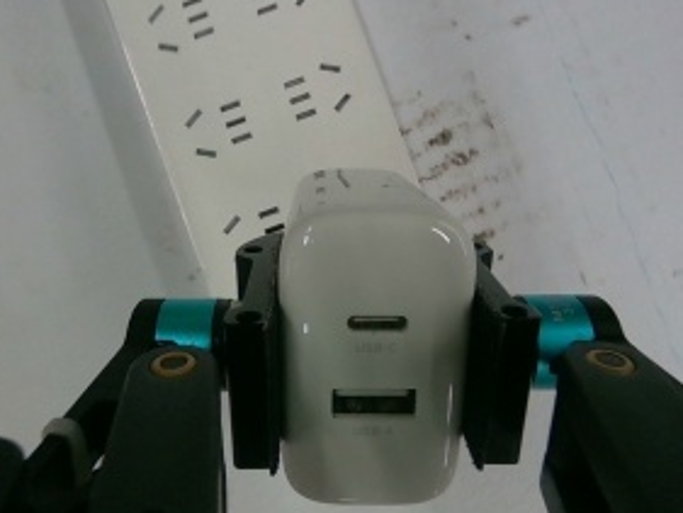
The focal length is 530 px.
<question>which one is more distant the white USB charger located at <377, 361> or the spot at pixel <572, 86></question>
<answer>The spot at pixel <572, 86> is farther.</answer>
<question>which one is more distant the spot at pixel <302, 173> or the spot at pixel <504, 203></question>
<answer>The spot at pixel <504, 203> is farther.</answer>
<question>which one is more distant the spot at pixel <448, 52> or the spot at pixel <421, 436></question>
<answer>The spot at pixel <448, 52> is farther.</answer>
<question>which one is more distant the spot at pixel <193, 334> or the spot at pixel <3, 91></question>
<answer>The spot at pixel <3, 91> is farther.</answer>
<question>Distance between the white USB charger located at <377, 361> and the spot at pixel <3, 91> please</question>
<answer>roughly 21.7 centimetres</answer>
